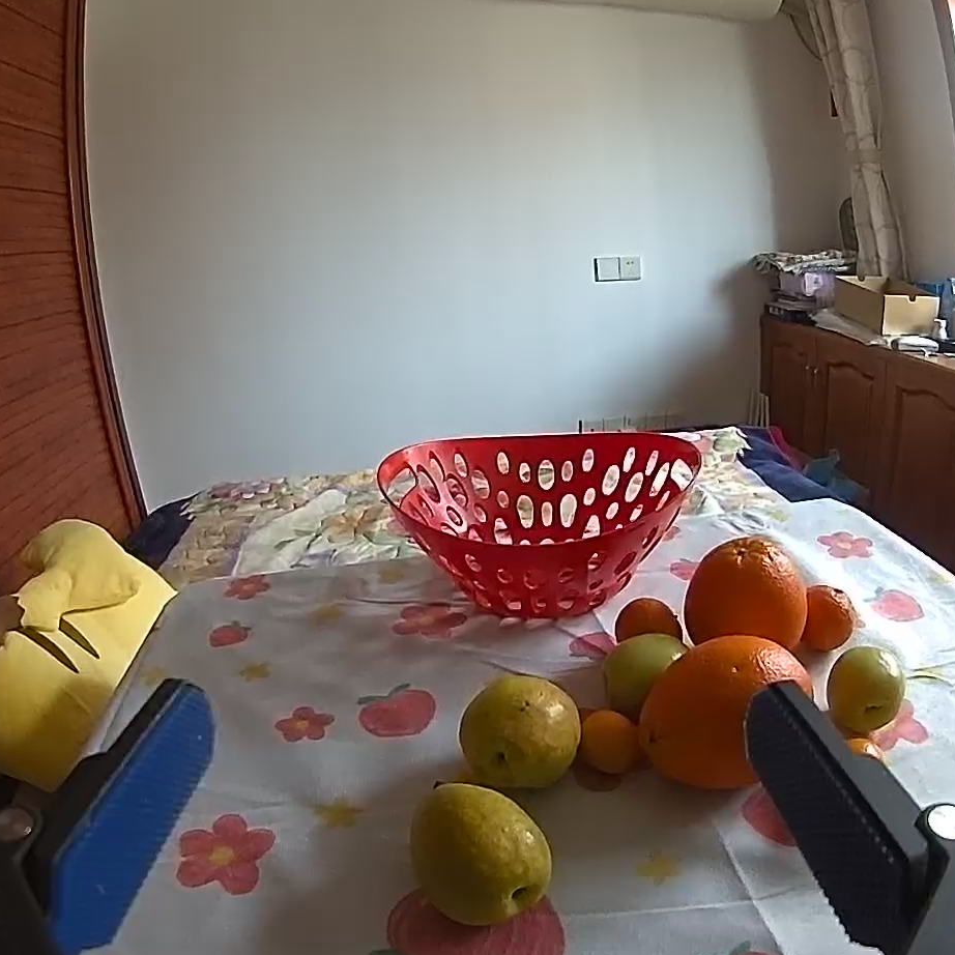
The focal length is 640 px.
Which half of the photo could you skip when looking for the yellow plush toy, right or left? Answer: Right.
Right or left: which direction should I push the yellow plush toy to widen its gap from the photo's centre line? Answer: Left.
